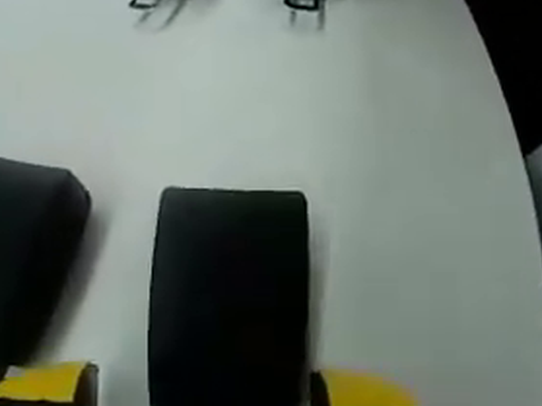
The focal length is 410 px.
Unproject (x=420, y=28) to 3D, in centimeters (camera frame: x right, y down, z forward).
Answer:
(10.3, -11.1, 24.3)

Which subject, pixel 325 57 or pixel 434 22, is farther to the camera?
pixel 434 22

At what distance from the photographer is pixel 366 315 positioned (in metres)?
0.149

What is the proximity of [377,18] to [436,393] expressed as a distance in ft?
0.708

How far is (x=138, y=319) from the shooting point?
0.139 meters

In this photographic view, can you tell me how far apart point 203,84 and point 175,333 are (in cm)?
12.8

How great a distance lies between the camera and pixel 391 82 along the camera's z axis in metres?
0.212

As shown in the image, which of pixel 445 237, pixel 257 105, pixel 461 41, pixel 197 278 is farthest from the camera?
pixel 461 41

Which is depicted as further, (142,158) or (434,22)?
(434,22)

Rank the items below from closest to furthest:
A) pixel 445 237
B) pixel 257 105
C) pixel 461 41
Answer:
pixel 445 237
pixel 257 105
pixel 461 41

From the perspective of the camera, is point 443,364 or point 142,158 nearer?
point 443,364

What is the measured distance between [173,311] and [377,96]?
0.493 ft

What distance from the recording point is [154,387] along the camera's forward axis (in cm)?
11.2

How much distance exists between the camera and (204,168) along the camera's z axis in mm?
174

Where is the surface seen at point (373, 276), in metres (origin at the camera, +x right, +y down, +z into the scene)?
(0.041, 0.029, 0.157)

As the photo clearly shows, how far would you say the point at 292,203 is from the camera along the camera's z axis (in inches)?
5.36

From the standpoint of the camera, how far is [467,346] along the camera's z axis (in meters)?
0.146

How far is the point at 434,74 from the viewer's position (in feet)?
0.723

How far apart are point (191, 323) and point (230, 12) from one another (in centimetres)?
18.9

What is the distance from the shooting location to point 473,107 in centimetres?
21.1

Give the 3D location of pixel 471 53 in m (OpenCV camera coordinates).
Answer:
(0.136, -0.093, 0.237)

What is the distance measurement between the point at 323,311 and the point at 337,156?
0.232 feet

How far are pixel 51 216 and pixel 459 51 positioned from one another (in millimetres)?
249
